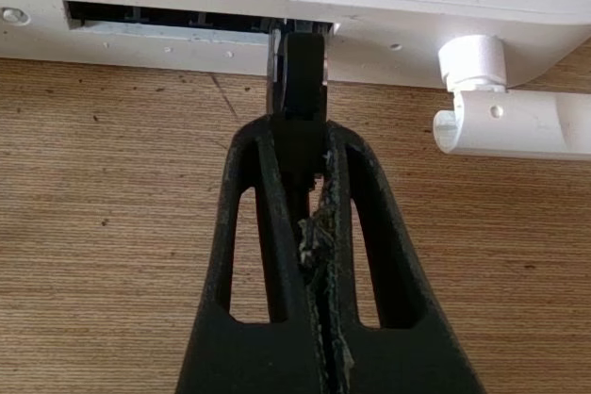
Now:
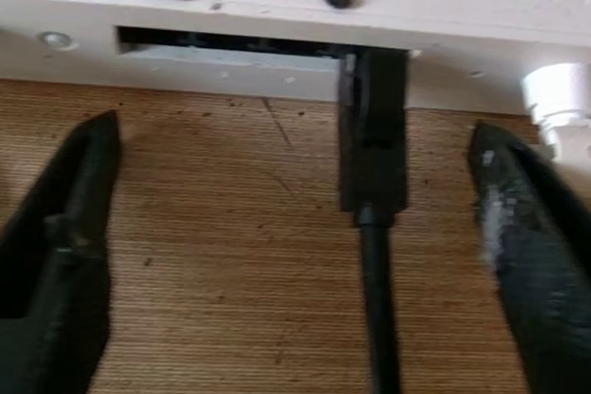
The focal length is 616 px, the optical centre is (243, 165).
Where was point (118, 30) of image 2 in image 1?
[67, 6]
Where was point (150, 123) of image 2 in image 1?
[107, 98]
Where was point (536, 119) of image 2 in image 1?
[450, 86]
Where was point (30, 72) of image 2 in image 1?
out of view
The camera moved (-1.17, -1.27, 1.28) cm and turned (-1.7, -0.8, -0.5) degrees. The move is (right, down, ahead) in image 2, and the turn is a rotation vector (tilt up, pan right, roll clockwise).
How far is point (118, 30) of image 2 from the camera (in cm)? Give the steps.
In image 1: (67, 6)
Lens distortion: small
Corrected for the turn = (67, 6) rotated by (1.7, 0.8, 0.5) degrees = (76, -14)
Disparity in y = -14 - 30 = -44 px
Pixels from centre = -14 - 165 = -179 px
Depth = (focal length · move down - pixels from centre · move ahead) / disparity = (616 · (-1.27) - (-179) · 1.28) / (-44) = (-782.32 - (-229.12)) / (-44) = -553.2 / (-44) = 12.6 cm
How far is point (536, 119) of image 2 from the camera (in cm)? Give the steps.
In image 1: (450, 86)
Lens distortion: small
Corrected for the turn = (450, 86) rotated by (1.7, 0.8, 0.5) degrees = (461, 69)
Disparity in x = 461 - 536 = -75 px
Pixels from centre = 461 - 243 = 218 px
Depth = (focal length · move right - pixels from centre · move ahead) / disparity = (616 · (-1.17) - 218 · 1.28) / (-75) = (-720.72 - 279.04) / (-75) = -999.76 / (-75) = 13.3 cm
